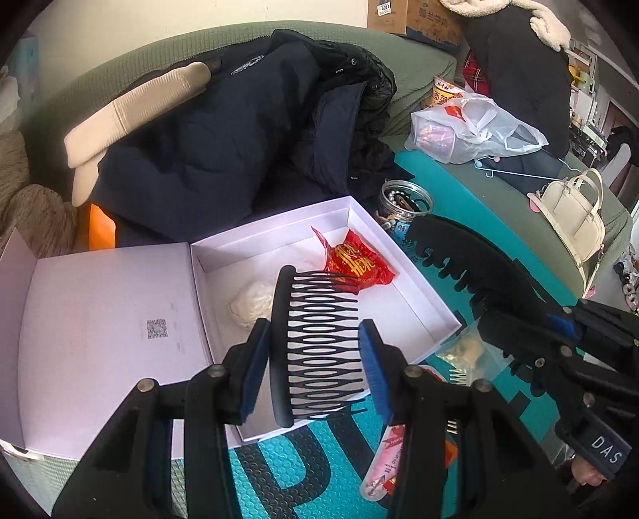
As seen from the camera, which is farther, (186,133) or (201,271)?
(201,271)

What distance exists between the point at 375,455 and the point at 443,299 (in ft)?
0.792

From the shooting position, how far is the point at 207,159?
246 mm

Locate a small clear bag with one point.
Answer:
(467, 351)

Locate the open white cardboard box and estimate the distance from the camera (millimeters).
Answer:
(401, 258), 304 millimeters

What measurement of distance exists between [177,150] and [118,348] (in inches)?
8.99

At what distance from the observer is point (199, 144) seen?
9.65 inches

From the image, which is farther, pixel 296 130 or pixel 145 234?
pixel 296 130

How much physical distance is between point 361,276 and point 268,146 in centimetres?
19.7

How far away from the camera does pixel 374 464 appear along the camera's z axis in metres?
0.191

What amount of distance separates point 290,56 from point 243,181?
195mm

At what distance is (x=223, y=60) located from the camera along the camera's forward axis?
0.307 metres

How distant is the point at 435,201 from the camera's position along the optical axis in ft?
1.597

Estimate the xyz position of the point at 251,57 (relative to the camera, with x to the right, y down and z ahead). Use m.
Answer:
(-0.105, -0.330, 0.294)

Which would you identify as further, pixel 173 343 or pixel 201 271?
pixel 201 271

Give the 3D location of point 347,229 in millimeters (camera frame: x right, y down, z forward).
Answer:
(53, -49, 405)

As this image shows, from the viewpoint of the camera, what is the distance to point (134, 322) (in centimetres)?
19.3

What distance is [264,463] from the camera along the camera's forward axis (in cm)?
19.2

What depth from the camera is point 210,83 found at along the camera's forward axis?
27.4 cm

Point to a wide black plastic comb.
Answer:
(320, 343)

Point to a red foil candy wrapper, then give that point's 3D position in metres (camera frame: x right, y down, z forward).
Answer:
(356, 263), at (0.052, 0.006, 0.315)
